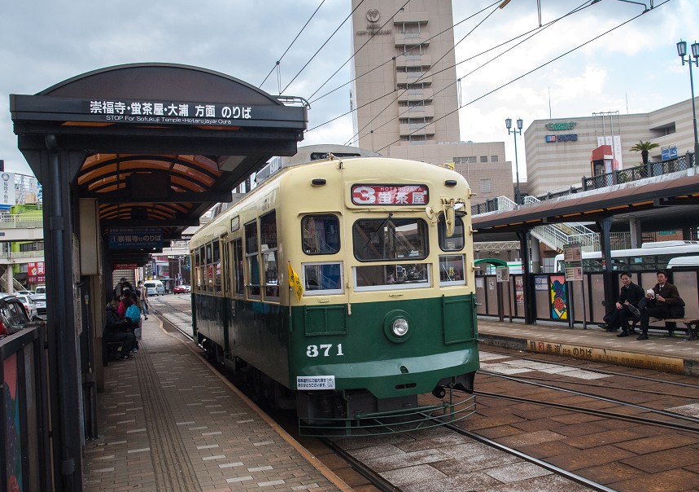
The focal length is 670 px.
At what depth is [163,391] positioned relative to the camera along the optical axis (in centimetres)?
1093

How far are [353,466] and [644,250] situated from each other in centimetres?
2344

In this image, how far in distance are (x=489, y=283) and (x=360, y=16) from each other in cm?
6093

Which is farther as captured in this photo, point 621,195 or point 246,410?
point 621,195

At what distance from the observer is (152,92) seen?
5.91 m

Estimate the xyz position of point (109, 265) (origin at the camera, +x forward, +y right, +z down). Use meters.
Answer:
(20.26, -7.21, 0.60)

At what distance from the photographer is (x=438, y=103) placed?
75.1 meters

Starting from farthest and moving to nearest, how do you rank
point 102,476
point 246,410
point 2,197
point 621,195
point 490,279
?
point 2,197
point 490,279
point 621,195
point 246,410
point 102,476

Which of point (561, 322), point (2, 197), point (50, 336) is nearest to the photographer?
point (50, 336)

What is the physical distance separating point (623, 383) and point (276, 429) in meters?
5.50

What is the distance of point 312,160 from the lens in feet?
26.2

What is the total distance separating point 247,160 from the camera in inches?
306

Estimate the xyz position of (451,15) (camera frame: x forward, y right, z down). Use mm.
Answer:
(76112, 11554, -26078)

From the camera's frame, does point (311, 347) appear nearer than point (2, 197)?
Yes

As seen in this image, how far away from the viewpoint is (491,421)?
26.1 feet

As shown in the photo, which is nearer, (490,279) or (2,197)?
(490,279)

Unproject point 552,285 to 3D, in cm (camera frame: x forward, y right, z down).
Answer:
(1741, 532, 104)

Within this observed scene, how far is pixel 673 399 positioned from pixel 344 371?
462 centimetres

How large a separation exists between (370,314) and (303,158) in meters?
3.32

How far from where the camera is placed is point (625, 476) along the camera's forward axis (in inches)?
223

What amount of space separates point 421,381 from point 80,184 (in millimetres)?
5475

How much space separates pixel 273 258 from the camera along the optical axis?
300 inches

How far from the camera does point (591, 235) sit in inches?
1439
